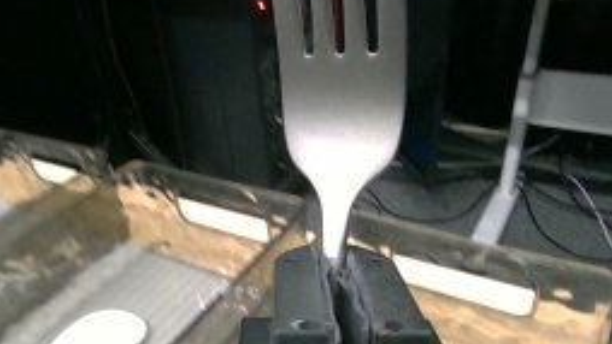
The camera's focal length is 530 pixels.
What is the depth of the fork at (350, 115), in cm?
8.7
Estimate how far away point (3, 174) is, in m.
0.50
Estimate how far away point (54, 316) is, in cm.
37.4
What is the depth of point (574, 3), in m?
1.43
